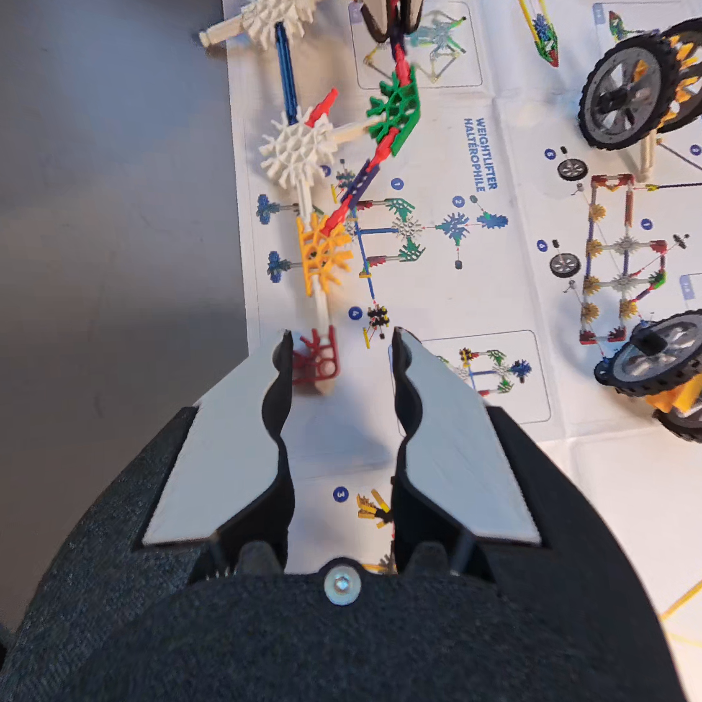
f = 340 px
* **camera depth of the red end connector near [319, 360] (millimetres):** 158
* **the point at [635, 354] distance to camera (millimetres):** 162
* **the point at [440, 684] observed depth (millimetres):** 40
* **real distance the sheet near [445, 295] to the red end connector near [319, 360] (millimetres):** 71
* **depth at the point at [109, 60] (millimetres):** 180
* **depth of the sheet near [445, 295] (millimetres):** 171
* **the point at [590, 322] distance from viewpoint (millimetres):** 175
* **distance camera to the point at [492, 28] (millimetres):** 205
